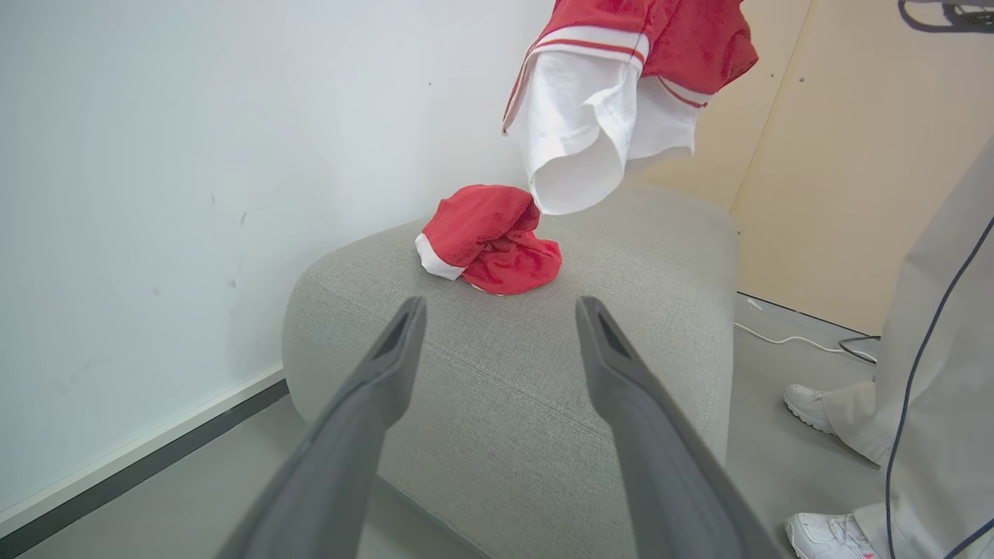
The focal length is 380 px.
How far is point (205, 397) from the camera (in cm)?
56.2
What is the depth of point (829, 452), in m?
0.777
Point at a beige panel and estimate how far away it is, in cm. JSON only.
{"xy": [854, 154], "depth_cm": 112.6}
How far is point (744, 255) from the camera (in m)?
1.367
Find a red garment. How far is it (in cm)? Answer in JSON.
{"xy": [489, 240], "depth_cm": 43.9}
